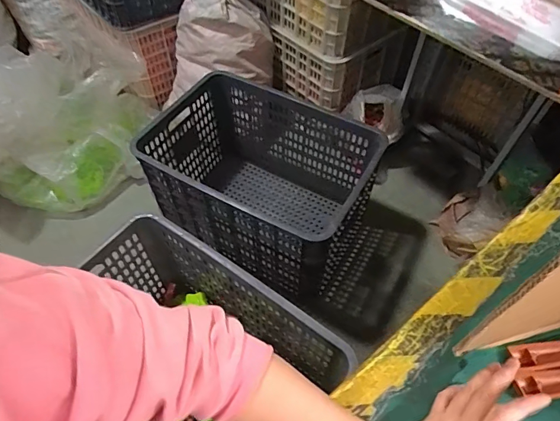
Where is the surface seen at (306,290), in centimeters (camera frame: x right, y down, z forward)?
(8.3, 25.3, 125.8)

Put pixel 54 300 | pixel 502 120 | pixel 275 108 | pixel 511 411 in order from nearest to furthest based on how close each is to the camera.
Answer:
pixel 54 300 < pixel 511 411 < pixel 275 108 < pixel 502 120

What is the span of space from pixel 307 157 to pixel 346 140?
18.3 cm

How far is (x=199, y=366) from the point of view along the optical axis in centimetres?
32.5

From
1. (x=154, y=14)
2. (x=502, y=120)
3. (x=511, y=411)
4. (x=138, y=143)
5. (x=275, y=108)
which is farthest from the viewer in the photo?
(x=502, y=120)

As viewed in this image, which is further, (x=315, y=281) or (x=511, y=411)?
(x=315, y=281)

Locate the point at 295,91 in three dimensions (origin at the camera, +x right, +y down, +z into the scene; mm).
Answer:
(62, -484, 1630)

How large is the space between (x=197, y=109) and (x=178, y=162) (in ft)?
0.576

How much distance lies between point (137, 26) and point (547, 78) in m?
1.081

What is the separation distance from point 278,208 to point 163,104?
632 millimetres

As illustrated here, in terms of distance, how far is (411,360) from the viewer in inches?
17.47

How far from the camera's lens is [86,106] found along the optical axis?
3.974 ft

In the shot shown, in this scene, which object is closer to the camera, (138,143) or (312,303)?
(138,143)

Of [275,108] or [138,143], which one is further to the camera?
[275,108]

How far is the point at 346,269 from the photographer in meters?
1.295

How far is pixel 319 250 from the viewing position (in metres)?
0.976

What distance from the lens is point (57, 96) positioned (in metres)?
1.169

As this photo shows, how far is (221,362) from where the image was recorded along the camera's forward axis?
0.339m

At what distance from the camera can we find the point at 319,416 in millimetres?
351

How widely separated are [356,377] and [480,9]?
856mm

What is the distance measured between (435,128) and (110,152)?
1.282m

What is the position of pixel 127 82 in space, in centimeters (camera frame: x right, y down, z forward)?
(-54.1, -45.3, 141.9)

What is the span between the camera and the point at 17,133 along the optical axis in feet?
3.924
